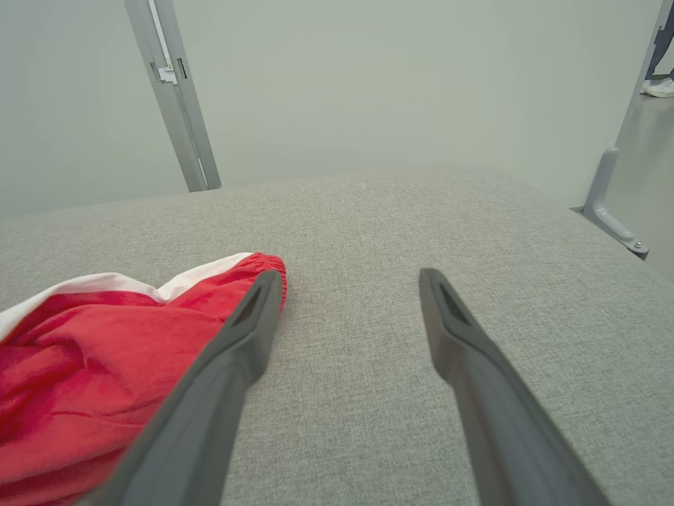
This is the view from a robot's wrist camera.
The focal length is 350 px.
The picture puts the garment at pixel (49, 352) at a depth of 18.5cm.
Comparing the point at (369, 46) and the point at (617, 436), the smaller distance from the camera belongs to the point at (617, 436).
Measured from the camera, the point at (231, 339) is 8.1cm away.
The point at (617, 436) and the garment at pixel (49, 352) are 31.4cm apart.
